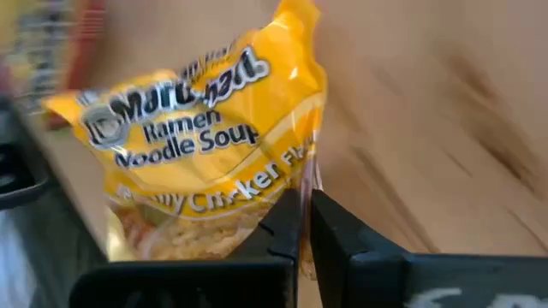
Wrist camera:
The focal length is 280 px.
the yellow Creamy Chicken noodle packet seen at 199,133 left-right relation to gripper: left
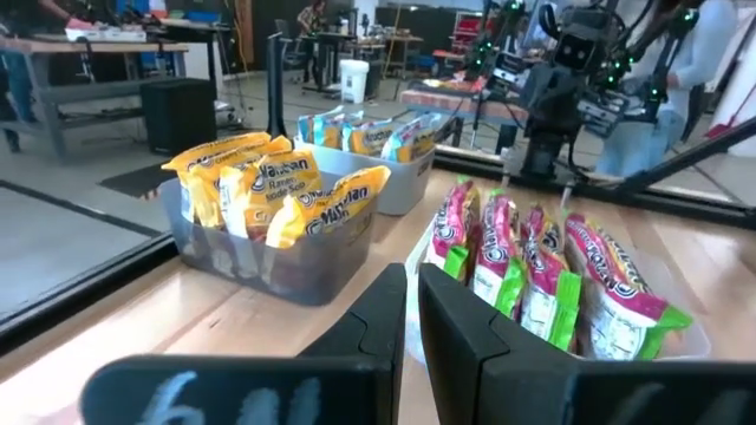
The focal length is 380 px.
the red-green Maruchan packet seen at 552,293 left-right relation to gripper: right
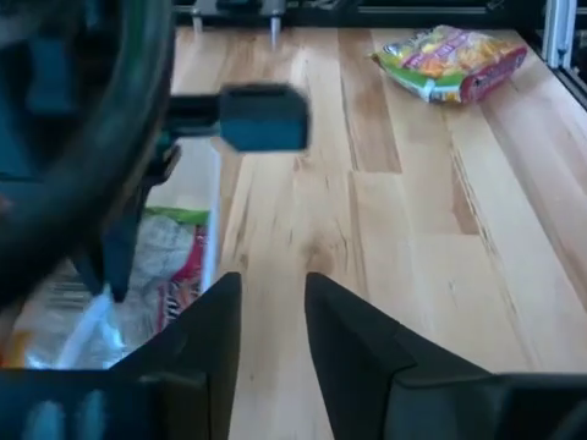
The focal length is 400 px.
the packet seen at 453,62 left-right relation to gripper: right
